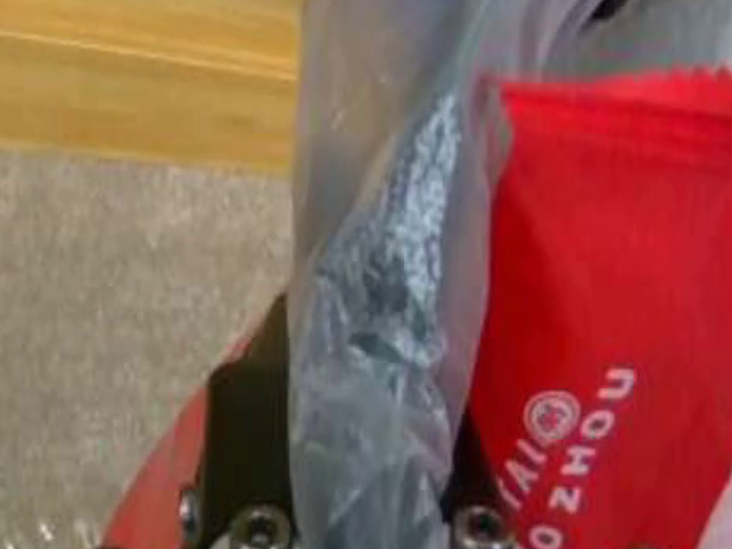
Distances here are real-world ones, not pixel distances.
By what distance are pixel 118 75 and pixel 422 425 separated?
22.71 inches

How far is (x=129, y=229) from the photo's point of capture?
0.646m

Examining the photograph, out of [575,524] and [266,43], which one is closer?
[575,524]

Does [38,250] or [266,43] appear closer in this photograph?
[38,250]

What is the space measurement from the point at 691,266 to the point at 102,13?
58.1 cm

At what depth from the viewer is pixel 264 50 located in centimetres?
70.8

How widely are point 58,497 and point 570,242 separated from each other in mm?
461

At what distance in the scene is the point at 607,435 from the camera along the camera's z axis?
135 millimetres

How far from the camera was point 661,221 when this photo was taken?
0.417 feet

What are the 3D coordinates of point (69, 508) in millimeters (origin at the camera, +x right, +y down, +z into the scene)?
(-203, 120, 503)

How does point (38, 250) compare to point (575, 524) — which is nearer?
point (575, 524)

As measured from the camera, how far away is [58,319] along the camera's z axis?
1.863 ft

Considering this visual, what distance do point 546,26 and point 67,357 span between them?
1.645 feet

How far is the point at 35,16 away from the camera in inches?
22.79

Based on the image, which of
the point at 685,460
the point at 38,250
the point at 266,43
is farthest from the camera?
the point at 266,43

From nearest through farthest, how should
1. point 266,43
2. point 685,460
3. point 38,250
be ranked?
point 685,460 < point 38,250 < point 266,43

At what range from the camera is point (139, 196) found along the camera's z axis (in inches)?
26.30

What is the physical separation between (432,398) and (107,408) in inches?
19.63

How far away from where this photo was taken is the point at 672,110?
12.3 centimetres

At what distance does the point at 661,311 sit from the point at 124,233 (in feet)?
1.869

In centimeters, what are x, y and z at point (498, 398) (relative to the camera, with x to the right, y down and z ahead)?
(2.2, 1.6, 13.6)

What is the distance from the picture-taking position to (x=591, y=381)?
0.435 feet

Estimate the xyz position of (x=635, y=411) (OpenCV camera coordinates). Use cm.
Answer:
(4.3, 1.7, 13.4)
